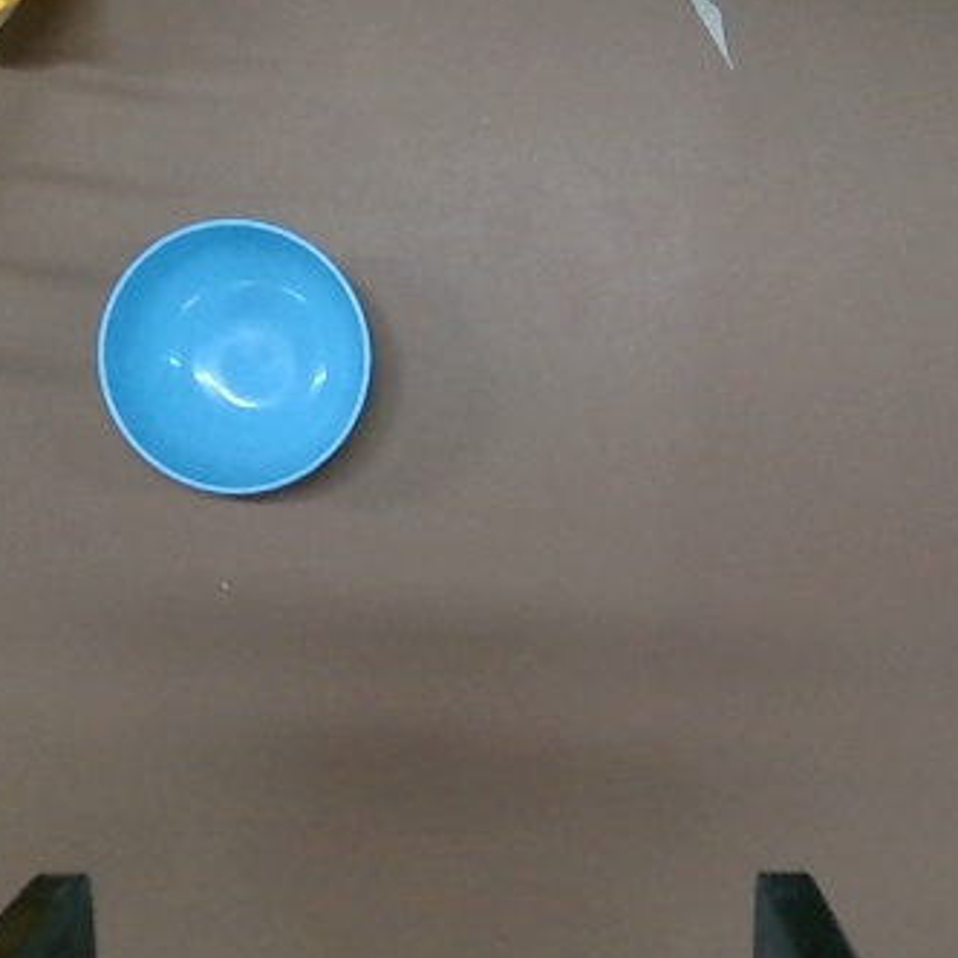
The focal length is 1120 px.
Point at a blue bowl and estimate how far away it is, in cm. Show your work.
Location: (238, 330)
Endpoints: (99, 356), (370, 356)
Apparent size = 370 − 99 = 271 px
Physical size ≈ 13.5 cm
Distance from the camera = focal length × physical size ÷ apparent size = 1120 × 13.5 ÷ 271 = 55.8 cm
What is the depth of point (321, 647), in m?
0.61
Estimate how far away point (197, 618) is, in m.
0.61
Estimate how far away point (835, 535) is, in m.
0.60
